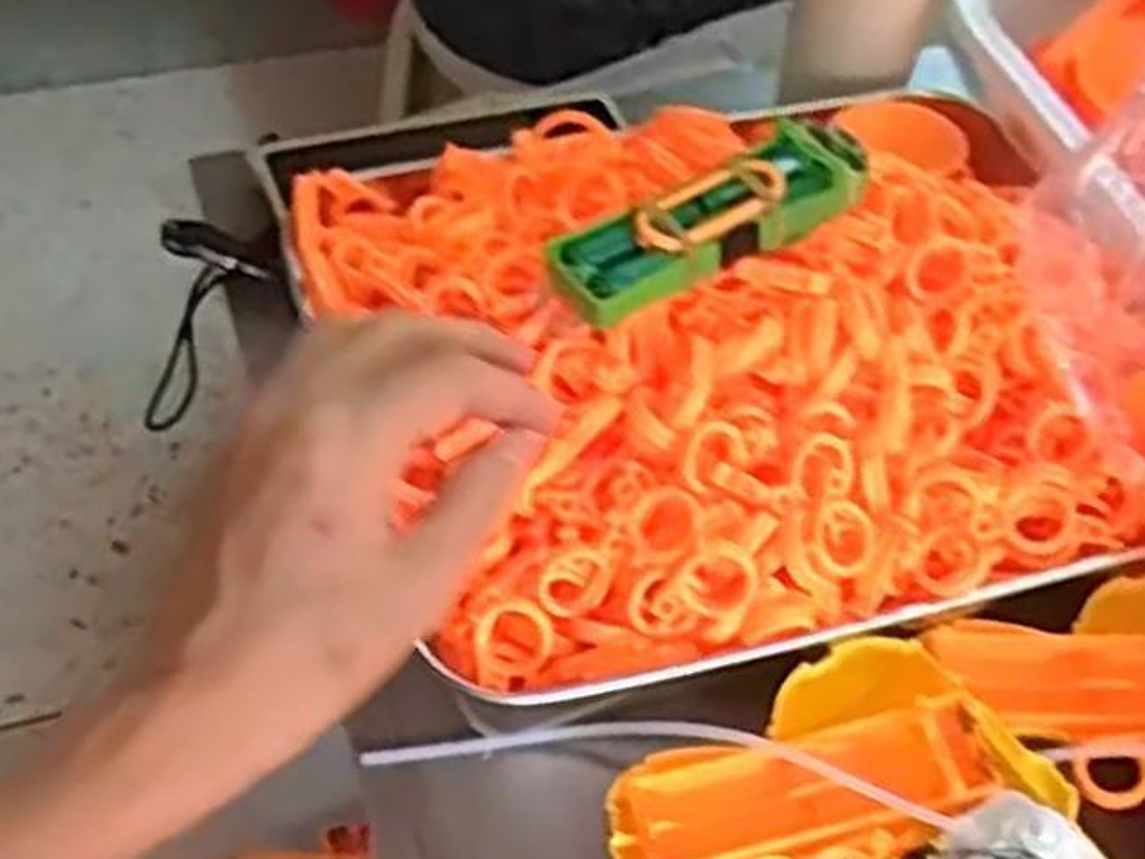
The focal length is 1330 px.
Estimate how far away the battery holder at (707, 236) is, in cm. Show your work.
Edges: (566, 299), (858, 142)
Real size ≈ 10.8 cm
Apparent size = √((858 - 566)² + (299 - 142)²) = 332 px
Distance from the camera = focal length · real size / apparent size = 1330 · 10.8 / 332 = 43.3 cm
